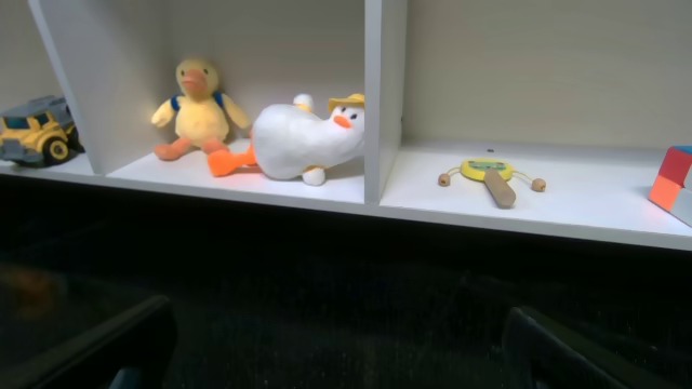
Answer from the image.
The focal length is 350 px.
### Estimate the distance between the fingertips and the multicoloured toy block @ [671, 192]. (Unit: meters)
0.288 meters

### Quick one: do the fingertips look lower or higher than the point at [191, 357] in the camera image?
higher

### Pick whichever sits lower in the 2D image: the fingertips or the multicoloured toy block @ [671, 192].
the fingertips

